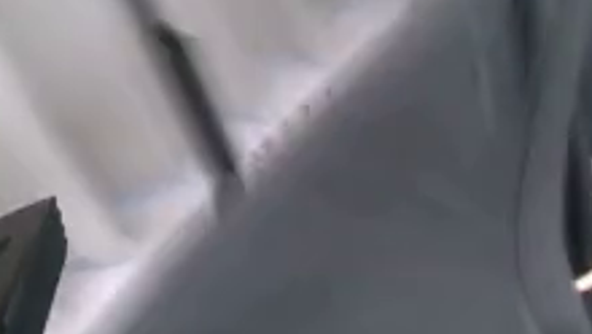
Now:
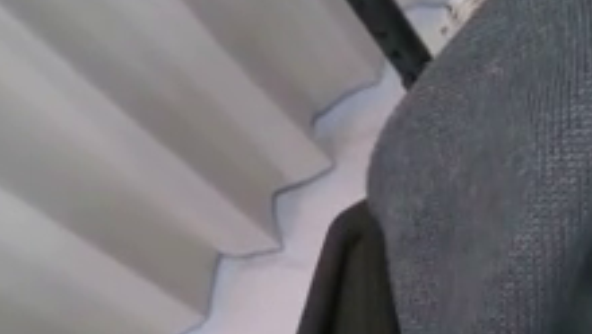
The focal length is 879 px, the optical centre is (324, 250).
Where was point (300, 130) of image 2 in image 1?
[105, 213]
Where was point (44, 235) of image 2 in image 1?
out of view
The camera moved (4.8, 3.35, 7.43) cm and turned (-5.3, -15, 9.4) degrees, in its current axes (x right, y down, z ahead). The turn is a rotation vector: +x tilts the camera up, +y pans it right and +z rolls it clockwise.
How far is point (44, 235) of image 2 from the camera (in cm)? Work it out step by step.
In image 1: out of view, so can't triangulate
Estimated depth ≈ 133.9 cm
